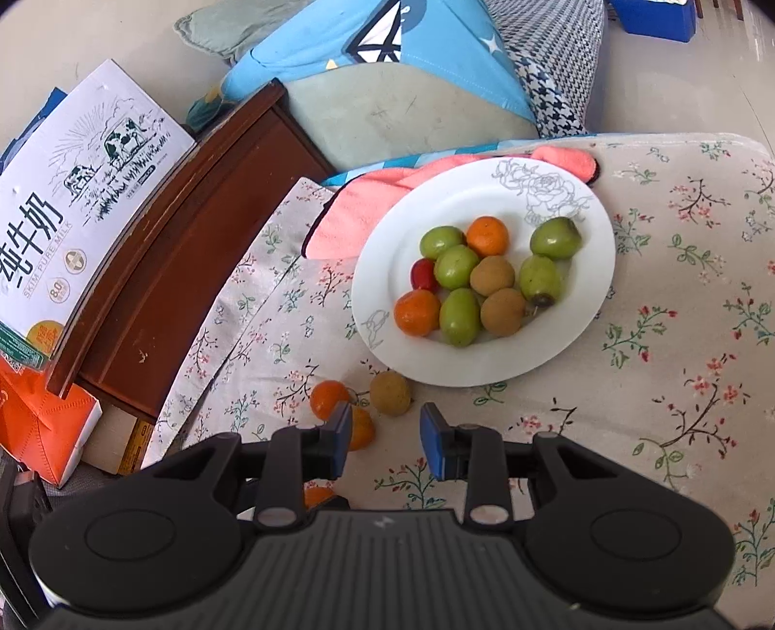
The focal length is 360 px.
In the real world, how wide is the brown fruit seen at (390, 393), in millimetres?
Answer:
Around 27 mm, I'd say.
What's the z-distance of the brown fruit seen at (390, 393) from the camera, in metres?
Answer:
Somewhere near 0.221 m.
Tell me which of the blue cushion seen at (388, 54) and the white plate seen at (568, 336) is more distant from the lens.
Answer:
Farther: the blue cushion
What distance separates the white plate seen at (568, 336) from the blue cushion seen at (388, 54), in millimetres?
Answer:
Best guess: 330 mm.
